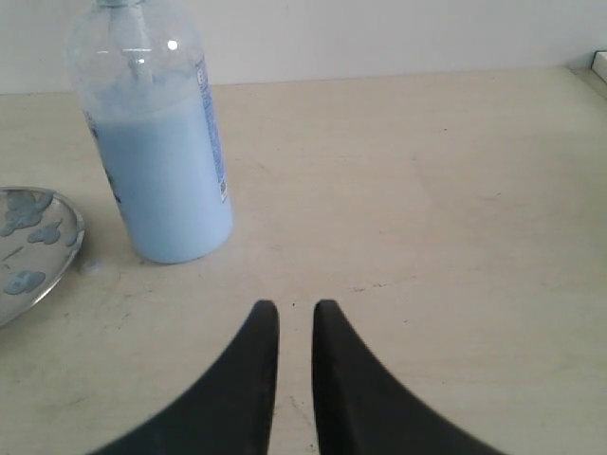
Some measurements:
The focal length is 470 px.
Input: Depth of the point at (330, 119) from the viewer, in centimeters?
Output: 56.8 centimeters.
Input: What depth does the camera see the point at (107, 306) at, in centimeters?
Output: 35.0 centimeters.
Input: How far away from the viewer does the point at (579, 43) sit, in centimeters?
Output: 62.4 centimeters.
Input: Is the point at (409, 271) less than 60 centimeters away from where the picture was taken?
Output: Yes.
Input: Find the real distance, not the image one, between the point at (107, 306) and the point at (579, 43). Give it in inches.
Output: 25.5 inches.
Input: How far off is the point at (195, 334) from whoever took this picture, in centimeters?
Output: 32.3 centimeters.
